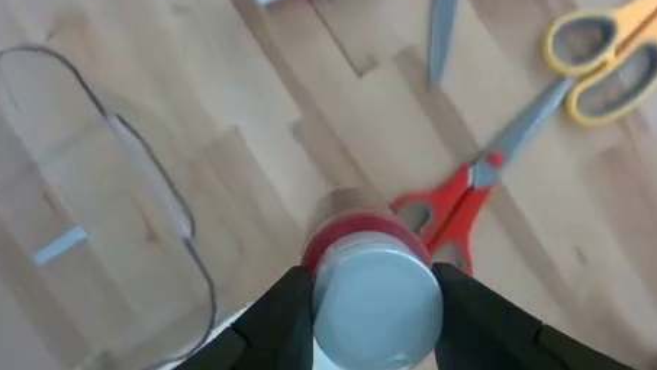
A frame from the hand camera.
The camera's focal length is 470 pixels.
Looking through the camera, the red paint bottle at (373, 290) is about 94 millimeters away.
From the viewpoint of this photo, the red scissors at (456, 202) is 313 millimeters away.
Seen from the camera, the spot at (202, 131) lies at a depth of 331 millimeters.
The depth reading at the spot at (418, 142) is 321 millimeters.
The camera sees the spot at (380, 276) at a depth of 94 millimeters.
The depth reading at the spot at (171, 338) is 335 millimeters.
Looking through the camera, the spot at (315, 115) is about 325 millimeters away.
